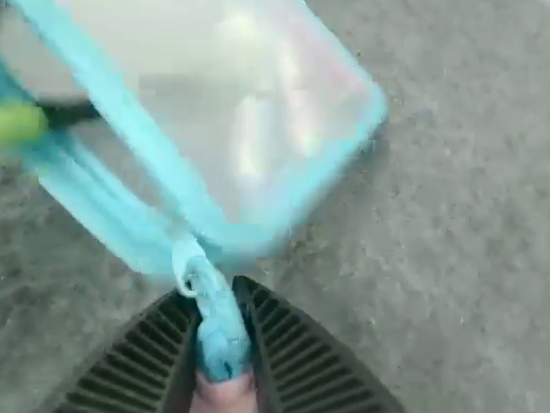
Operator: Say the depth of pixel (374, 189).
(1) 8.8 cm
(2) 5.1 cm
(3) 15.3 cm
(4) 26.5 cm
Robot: 4
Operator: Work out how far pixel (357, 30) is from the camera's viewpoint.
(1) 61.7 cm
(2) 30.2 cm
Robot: 2
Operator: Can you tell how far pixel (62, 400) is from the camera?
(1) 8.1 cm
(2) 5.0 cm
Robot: 1
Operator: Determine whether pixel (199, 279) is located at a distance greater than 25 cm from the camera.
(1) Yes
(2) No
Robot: 2
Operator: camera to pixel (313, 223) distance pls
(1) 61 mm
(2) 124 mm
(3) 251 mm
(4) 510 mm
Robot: 3
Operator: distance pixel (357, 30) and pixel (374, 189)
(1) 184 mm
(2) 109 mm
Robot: 2
